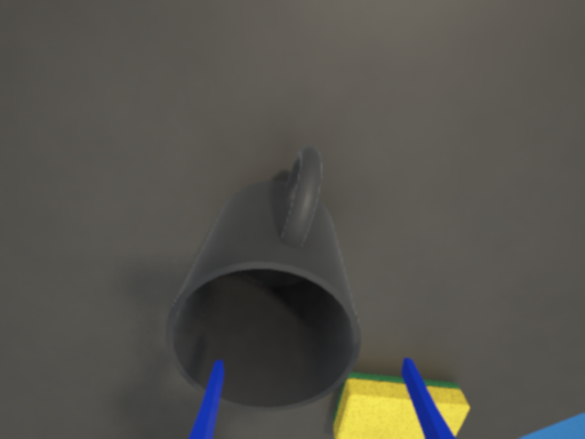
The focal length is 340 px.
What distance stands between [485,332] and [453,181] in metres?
0.14

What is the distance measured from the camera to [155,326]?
0.27m

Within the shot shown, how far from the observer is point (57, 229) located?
0.780 ft

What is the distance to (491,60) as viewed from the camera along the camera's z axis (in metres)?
0.19

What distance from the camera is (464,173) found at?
0.22 m

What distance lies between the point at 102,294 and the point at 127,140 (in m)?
0.13

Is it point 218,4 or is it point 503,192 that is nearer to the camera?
point 218,4

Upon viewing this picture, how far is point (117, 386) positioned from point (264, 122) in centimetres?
26.8

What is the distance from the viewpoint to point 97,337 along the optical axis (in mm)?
278

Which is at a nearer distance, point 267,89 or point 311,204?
point 311,204

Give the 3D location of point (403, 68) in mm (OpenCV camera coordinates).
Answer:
(64, -87, 195)

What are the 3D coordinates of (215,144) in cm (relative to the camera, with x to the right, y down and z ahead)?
(-4.9, -4.7, 21.3)

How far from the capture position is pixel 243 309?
0.22m

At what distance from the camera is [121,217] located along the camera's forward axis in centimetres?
23.4

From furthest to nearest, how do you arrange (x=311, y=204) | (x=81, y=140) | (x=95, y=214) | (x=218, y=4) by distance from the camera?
(x=95, y=214) > (x=81, y=140) > (x=218, y=4) > (x=311, y=204)

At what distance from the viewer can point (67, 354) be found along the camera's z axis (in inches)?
11.27

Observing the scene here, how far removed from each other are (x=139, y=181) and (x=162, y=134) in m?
0.04

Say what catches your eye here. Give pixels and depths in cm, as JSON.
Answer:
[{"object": "sponge", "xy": [391, 407], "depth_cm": 27.5}]
